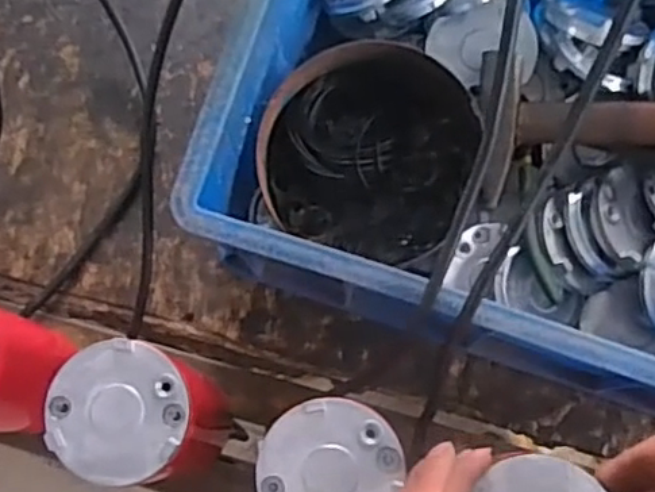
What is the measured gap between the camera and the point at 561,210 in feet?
1.820

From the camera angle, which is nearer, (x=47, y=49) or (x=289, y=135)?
(x=289, y=135)

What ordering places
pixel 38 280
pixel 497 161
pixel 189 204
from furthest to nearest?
pixel 38 280 → pixel 497 161 → pixel 189 204

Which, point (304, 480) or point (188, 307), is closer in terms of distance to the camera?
point (304, 480)

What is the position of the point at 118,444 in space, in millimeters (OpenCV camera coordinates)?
(-109, 103, 406)

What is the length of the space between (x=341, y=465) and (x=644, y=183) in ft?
0.992

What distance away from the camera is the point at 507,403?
58.3 centimetres

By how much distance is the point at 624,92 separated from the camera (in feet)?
1.816

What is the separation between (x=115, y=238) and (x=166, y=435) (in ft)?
0.791

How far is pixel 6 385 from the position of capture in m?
0.555

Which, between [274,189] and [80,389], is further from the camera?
[274,189]

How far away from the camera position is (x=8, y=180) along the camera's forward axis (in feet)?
2.051

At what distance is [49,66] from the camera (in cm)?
64.9

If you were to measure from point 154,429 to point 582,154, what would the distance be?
366 mm

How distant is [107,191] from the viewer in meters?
0.619

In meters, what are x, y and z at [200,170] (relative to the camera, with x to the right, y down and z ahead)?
(-0.074, -0.043, 0.468)

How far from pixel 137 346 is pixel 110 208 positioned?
0.225 meters

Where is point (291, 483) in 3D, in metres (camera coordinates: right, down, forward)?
(-0.019, 0.121, 0.399)

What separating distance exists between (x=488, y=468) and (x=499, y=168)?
0.232 meters

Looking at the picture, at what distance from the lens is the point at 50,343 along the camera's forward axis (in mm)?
578

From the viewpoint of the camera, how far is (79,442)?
0.408 m

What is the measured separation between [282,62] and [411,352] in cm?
22.4

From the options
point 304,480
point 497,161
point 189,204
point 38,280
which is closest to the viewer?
point 304,480
